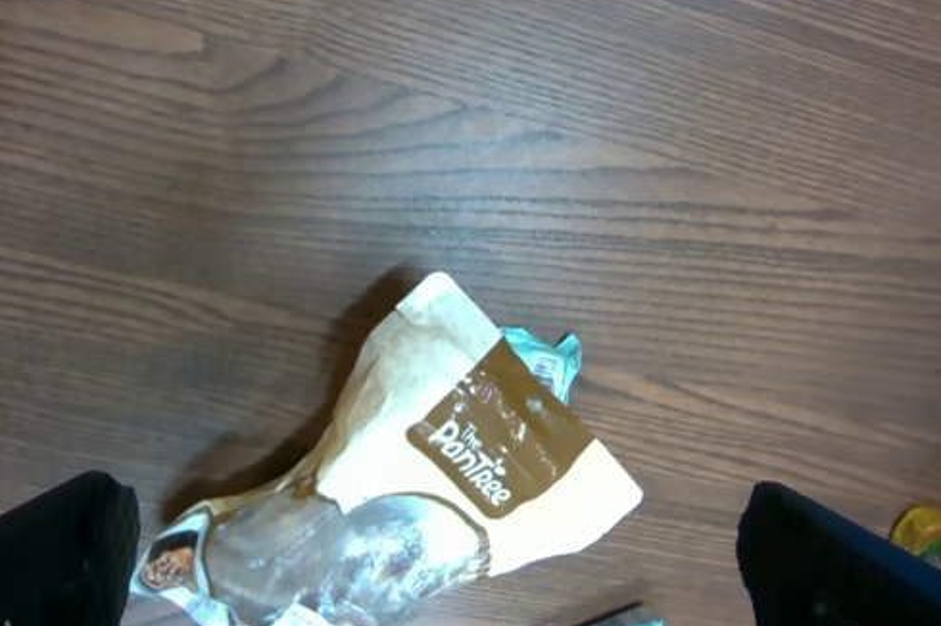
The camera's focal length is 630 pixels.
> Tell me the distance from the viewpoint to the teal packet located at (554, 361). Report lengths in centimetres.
approximately 33.1 cm
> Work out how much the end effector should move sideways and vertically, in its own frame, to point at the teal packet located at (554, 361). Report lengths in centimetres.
right by 6.5 cm, down by 10.8 cm
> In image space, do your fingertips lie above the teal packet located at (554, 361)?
no
